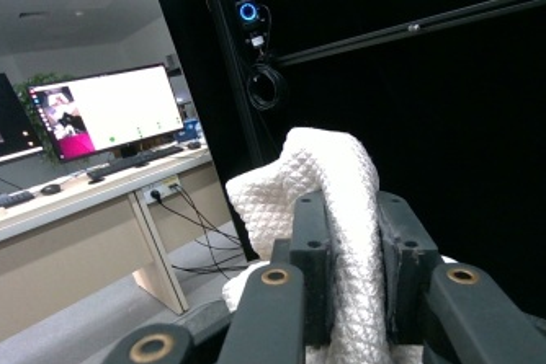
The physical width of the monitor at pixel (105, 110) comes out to 0.34 m.
